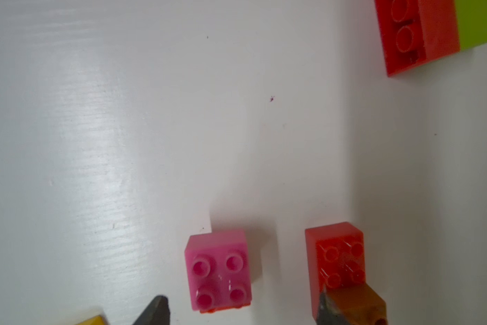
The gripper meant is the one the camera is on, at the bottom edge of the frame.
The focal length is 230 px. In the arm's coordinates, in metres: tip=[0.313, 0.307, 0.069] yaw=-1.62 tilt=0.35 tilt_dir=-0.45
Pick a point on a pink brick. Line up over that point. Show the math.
Pink brick: at (218, 269)
Spot straight below the gripper: (234, 280)
Error right in the picture ≈ -0.008 m
Error up in the picture ≈ 0.006 m
Picture right, in the arm's axes = (cos(yaw), sin(yaw)) = (cos(-1.62), sin(-1.62)) = (-0.049, -0.999)
Picture up, in the arm's axes = (-sin(yaw), cos(yaw)) = (0.999, -0.049)
Move = error right * picture right + error up * picture up = -0.008 * (-0.049, -0.999) + 0.006 * (0.999, -0.049) = (0.006, 0.008) m
New position = tip + move = (0.313, 0.307) + (0.006, 0.008) = (0.319, 0.315) m
Length of the move = sqrt(0.006^2 + 0.008^2) = 0.010 m
Lined up before moving (within 0.02 m)? 0.010 < 0.02, so yes
